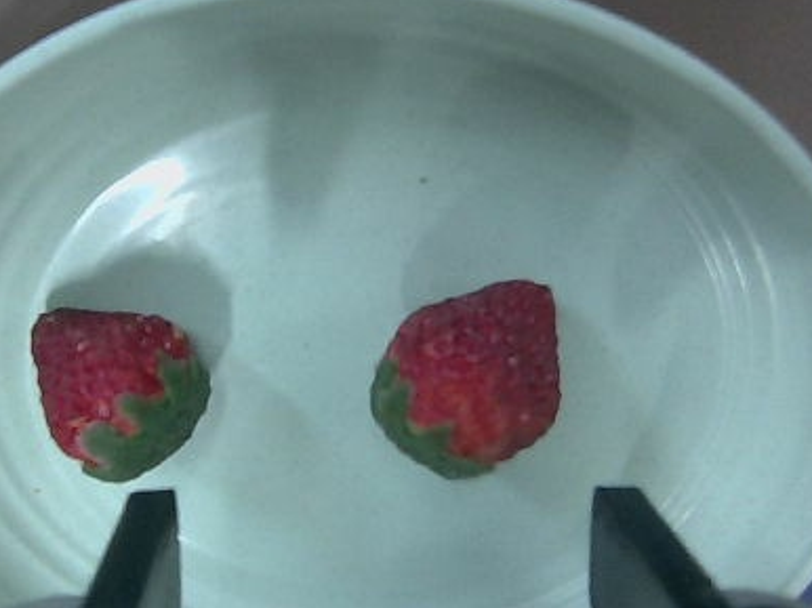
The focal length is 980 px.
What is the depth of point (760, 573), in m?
0.21
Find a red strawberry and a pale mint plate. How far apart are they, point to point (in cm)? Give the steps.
Red strawberry: at (463, 396), depth ~ 17.5 cm
Pale mint plate: at (287, 156), depth ~ 16.9 cm
Gap across the image ~ 5.2 cm
Depth gap = 17.5 - 16.9 = 0.6 cm
Straight-line distance = sqrt(gap across the image**2 + depth gap**2) = sqrt(5.2**2 + 0.6**2) = 5.2 cm
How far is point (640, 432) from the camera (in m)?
0.20
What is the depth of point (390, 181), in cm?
17.3
